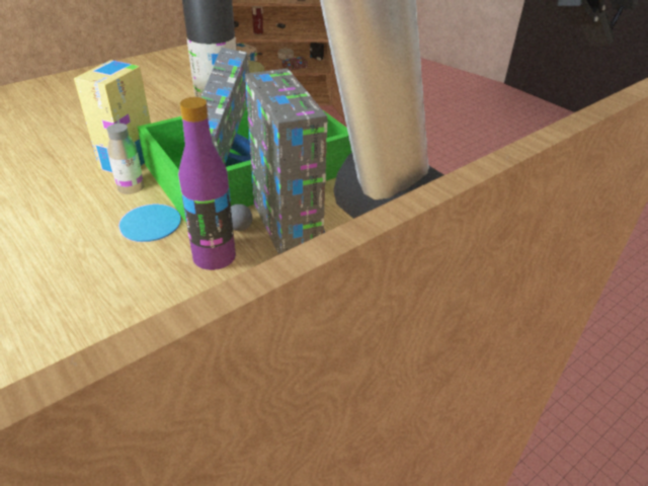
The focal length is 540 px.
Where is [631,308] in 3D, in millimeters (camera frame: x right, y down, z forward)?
(1021, 217, 1793)

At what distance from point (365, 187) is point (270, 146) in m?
0.211

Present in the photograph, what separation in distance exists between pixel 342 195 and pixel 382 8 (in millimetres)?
209

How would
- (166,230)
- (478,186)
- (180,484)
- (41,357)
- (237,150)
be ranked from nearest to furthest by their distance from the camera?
1. (180,484)
2. (478,186)
3. (41,357)
4. (166,230)
5. (237,150)

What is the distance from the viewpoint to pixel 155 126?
2.948 feet

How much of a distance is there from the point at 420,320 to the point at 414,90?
6.98 inches

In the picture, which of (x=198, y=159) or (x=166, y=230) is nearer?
(x=198, y=159)

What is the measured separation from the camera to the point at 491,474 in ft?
3.013

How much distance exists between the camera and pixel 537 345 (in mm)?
663

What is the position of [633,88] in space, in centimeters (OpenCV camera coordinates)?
(27.2, -13.6, 47.5)

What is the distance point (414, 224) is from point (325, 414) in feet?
0.507

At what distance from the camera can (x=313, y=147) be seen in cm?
65.1

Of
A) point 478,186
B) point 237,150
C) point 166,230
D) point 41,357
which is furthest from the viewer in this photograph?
point 237,150

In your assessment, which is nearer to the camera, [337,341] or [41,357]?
[337,341]

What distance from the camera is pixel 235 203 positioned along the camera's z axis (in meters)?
0.836

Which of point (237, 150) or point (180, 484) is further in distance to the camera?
point (237, 150)

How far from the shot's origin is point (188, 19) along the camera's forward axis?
0.953 meters

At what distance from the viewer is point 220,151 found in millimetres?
800

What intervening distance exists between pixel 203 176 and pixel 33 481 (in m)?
0.453

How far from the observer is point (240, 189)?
827mm

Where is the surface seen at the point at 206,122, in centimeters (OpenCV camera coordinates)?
(-13.6, -14.0, 62.3)

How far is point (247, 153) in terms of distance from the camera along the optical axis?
93.9 cm

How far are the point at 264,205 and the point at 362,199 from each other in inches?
11.62
